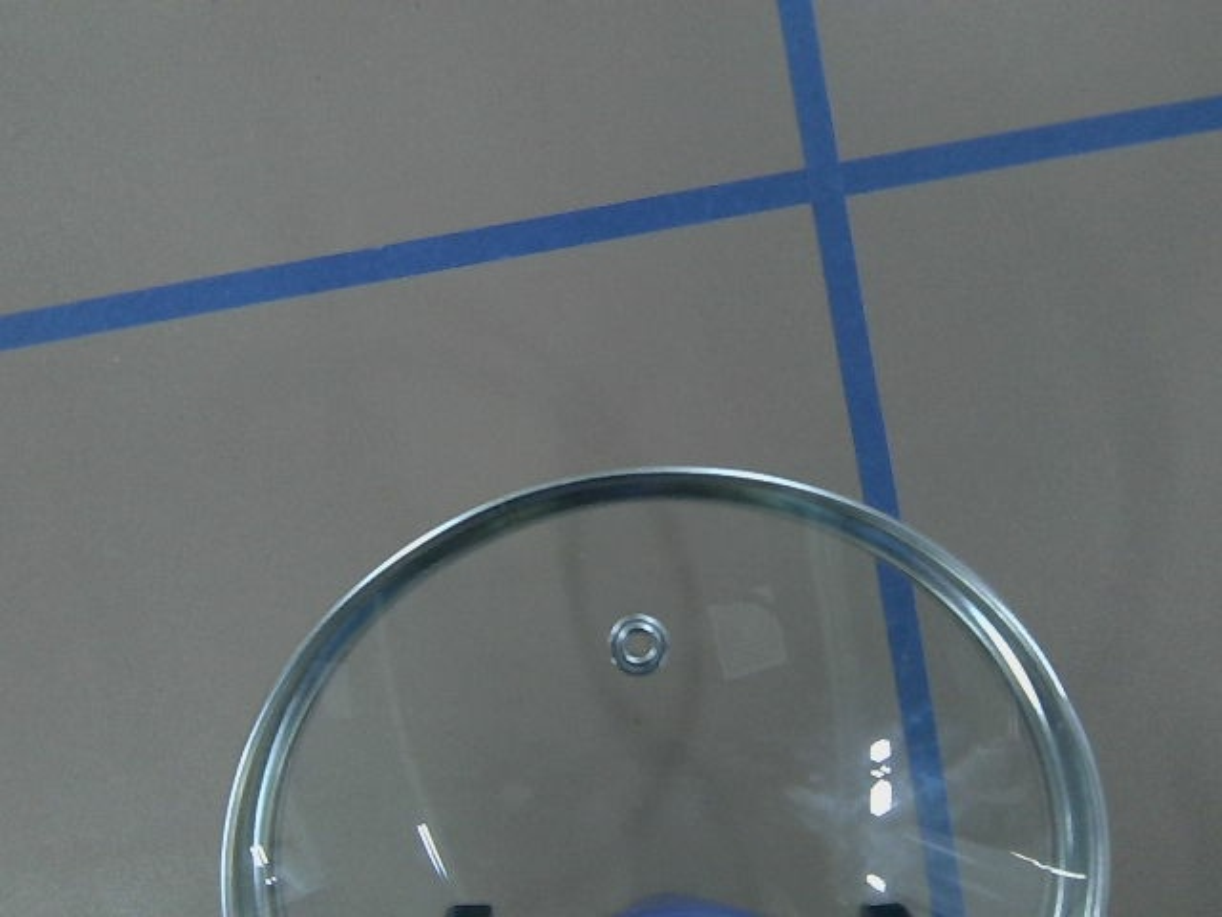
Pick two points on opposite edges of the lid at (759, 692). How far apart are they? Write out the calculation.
Actual size ≈ 16.6 cm
Opposite edges: (273, 692), (1062, 692)
Size in the image = 1062 - 273 = 789 px
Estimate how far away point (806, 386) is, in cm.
26.5
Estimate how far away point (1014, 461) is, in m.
0.268
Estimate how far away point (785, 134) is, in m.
0.261
